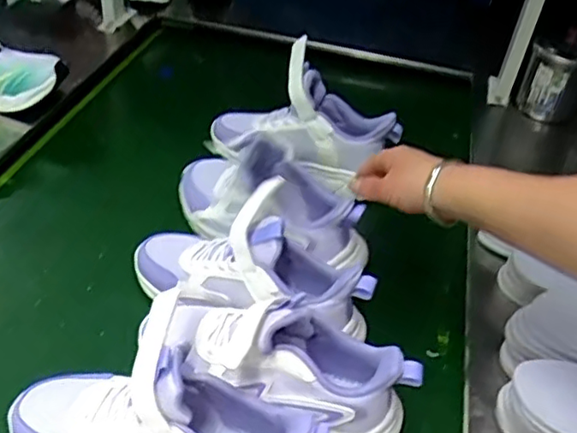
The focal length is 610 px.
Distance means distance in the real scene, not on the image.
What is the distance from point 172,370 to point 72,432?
106 mm

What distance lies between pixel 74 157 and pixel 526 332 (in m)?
0.554

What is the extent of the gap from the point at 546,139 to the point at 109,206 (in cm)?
67.7

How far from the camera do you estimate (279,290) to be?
1.728ft

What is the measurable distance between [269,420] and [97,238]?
12.57 inches

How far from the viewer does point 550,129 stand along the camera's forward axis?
930mm

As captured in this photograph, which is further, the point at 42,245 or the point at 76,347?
the point at 42,245

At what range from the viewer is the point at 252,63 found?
1024 millimetres

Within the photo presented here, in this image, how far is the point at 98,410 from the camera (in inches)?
17.83

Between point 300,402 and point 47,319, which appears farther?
point 47,319

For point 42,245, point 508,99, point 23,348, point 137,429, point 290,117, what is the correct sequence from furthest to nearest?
point 508,99 > point 290,117 > point 42,245 > point 23,348 > point 137,429

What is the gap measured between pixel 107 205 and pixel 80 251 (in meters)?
0.075

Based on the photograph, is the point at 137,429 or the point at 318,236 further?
the point at 318,236

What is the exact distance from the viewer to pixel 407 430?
52.0 cm

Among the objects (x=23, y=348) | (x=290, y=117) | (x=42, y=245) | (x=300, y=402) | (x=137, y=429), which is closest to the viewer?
(x=137, y=429)

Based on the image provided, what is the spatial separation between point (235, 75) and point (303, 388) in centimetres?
69.8

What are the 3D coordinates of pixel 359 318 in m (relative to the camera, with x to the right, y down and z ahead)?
(0.066, 0.096, 0.570)

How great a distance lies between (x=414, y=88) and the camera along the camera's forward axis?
98.3cm

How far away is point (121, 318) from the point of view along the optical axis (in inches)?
23.26

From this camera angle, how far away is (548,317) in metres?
0.515

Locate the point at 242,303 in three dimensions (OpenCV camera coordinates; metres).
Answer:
(-0.041, 0.078, 0.550)

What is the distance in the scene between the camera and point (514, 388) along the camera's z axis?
469 mm

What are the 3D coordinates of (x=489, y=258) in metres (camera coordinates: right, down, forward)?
(0.226, 0.047, 0.687)
